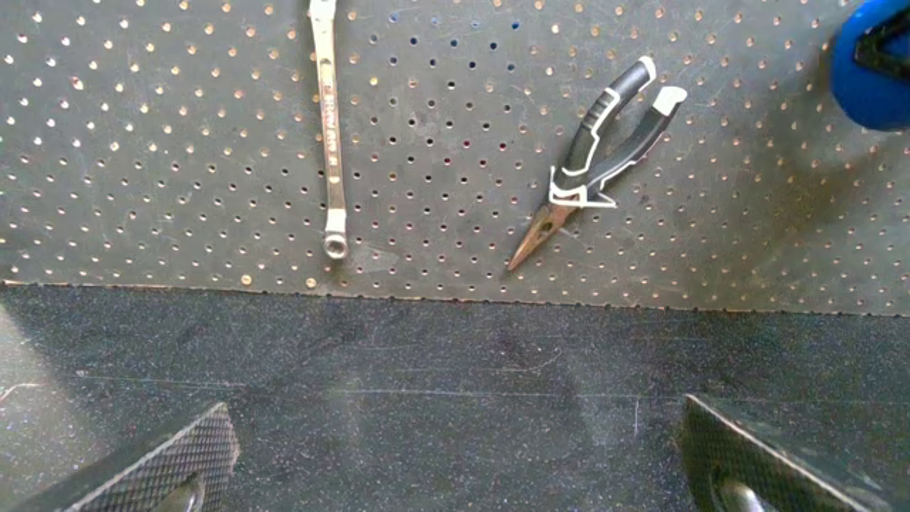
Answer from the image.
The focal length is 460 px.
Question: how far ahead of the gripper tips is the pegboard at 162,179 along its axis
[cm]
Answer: ~25.0 centimetres.

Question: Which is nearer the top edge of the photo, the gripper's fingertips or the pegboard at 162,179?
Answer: The pegboard at 162,179.

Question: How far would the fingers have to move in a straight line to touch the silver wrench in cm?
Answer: ~27.0 centimetres.

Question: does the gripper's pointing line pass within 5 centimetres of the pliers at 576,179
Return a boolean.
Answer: False

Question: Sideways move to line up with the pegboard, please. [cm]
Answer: Left: 21.6 centimetres.

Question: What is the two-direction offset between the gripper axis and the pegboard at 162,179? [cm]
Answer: Left: 21.6 centimetres, then down: 2.3 centimetres.

